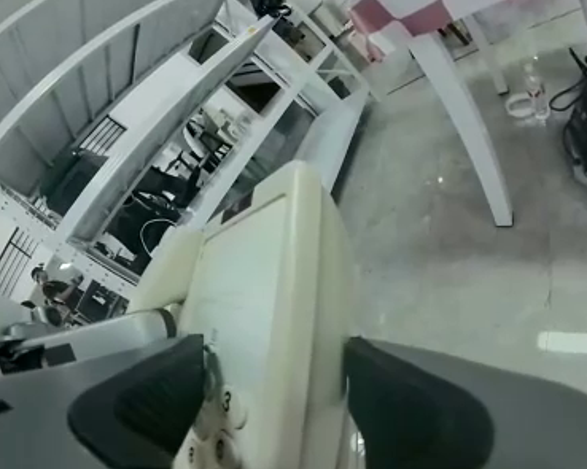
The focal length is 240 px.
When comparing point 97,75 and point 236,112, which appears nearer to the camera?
point 97,75

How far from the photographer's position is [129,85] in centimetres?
117.4

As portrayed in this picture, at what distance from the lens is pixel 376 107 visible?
1.785 metres

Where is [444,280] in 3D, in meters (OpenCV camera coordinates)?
(0.512, 0.159, 0.746)

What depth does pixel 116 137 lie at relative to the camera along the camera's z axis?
550.2cm

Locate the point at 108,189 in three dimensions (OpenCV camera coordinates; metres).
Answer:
(-0.750, -0.177, 0.803)

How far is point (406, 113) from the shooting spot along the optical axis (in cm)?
142.1

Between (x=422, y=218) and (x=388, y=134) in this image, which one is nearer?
(x=422, y=218)

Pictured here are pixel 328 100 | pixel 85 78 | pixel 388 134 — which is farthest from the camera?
pixel 328 100

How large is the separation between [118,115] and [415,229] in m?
7.068

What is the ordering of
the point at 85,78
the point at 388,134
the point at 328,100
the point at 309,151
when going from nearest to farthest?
the point at 85,78, the point at 388,134, the point at 309,151, the point at 328,100

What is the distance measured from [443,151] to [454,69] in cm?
77.6

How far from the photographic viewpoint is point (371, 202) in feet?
4.042

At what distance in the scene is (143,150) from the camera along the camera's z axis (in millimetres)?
937

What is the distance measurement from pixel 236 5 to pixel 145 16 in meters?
1.179

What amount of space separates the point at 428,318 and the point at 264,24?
168.4 cm

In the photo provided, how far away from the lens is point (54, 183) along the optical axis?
0.683 m

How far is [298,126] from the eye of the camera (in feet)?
6.686

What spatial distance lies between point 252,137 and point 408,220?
0.809m

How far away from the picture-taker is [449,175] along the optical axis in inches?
37.02

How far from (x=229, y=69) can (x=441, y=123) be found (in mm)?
1345

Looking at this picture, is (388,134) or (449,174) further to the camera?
(388,134)

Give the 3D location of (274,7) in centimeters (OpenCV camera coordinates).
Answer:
(-9.2, -145.7, 116.4)
